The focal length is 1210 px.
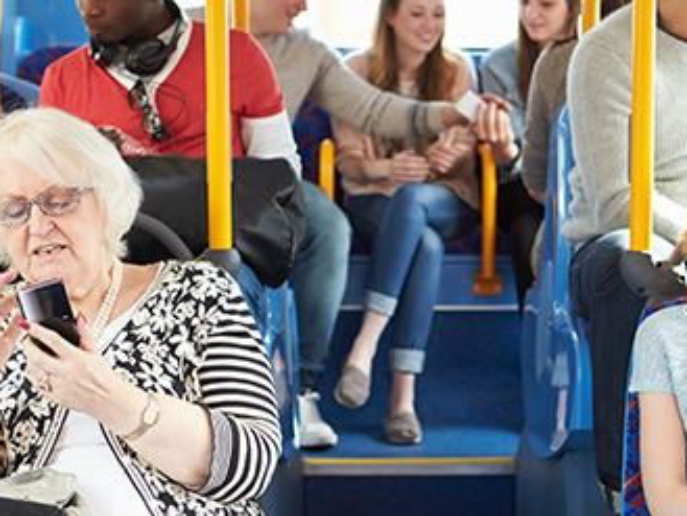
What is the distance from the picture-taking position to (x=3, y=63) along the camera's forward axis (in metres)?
4.87

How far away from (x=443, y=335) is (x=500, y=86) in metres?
0.98

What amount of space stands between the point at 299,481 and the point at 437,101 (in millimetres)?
1641

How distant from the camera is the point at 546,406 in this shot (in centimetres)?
302

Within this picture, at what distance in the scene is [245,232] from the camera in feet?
7.96

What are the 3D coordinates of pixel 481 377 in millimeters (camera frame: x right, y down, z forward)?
(495, 427, 4321)

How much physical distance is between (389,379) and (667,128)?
1736 millimetres

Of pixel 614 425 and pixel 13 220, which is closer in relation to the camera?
pixel 13 220

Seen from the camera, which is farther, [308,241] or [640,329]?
[308,241]

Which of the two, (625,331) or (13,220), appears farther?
(625,331)

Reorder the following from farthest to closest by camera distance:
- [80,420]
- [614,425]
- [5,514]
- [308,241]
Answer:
[308,241], [614,425], [80,420], [5,514]

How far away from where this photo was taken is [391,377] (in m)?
4.23

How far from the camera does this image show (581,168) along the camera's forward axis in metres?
2.70

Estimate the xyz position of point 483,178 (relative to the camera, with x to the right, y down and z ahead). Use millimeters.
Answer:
(493, -279, 4250)

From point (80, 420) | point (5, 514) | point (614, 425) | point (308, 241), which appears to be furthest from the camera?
point (308, 241)

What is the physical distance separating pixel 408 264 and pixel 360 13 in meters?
1.46

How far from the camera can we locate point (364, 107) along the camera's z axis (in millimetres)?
4262

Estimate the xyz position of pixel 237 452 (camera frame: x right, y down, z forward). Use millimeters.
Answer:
(-164, 299, 1865)

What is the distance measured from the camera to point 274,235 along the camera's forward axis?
2.46 metres

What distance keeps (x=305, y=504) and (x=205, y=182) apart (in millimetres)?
1525

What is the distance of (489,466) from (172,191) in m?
1.62

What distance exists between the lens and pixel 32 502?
5.41 feet

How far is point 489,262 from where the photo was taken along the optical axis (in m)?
4.24
